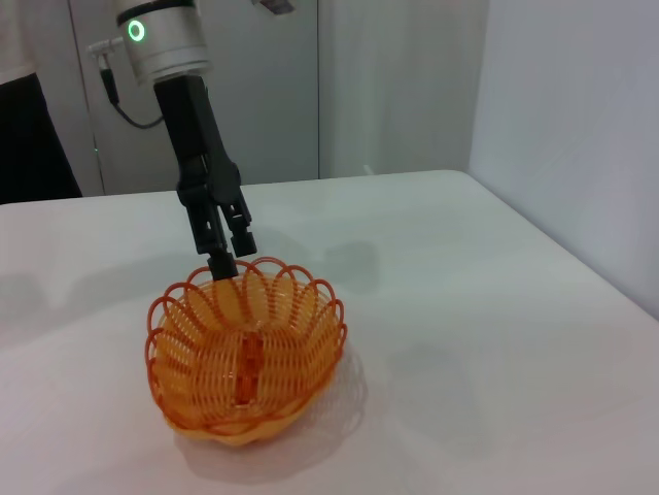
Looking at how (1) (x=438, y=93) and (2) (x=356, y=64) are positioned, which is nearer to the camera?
(1) (x=438, y=93)

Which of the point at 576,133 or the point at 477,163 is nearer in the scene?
the point at 576,133

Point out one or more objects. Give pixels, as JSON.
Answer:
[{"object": "basket", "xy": [248, 361]}]

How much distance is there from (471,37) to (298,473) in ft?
2.160

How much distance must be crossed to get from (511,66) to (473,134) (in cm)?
12.8

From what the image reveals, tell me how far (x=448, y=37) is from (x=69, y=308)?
64.7 cm

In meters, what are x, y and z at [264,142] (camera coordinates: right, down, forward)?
(-0.185, -0.272, 1.595)

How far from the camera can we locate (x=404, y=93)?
3.585 feet

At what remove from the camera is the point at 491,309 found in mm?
585

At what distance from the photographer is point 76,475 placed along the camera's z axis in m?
0.391

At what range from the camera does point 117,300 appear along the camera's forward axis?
1.859 ft

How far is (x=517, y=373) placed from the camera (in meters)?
0.502

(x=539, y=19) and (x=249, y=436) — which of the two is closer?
(x=249, y=436)

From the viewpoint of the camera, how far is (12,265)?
2.010 ft

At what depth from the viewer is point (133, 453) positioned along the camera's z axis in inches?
16.07

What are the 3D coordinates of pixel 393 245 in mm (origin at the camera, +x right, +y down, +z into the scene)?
(63, -4, 689)

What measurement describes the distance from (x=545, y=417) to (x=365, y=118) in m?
0.942

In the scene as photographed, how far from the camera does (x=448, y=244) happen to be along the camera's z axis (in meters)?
0.698
